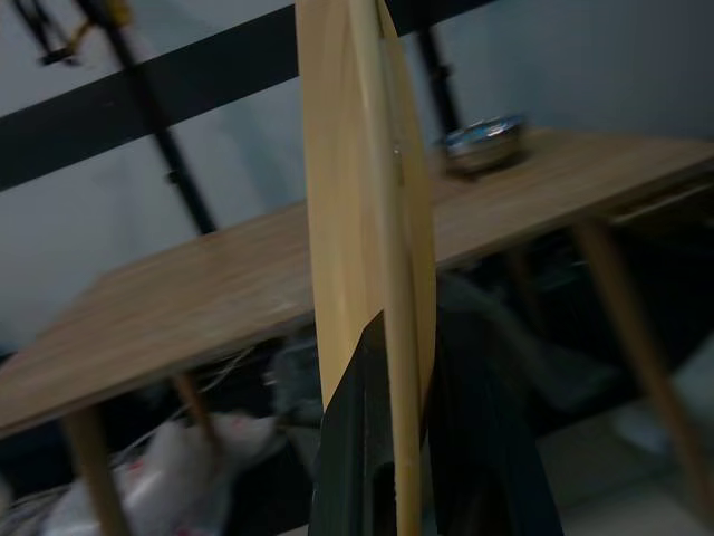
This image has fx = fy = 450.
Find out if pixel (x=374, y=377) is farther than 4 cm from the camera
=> yes
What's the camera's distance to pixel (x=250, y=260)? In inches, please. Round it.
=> 29 in
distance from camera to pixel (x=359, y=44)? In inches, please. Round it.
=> 3 in
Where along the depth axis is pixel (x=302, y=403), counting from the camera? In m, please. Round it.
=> 0.84 m
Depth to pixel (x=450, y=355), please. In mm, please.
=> 80 mm
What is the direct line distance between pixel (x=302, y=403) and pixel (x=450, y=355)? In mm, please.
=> 805 mm
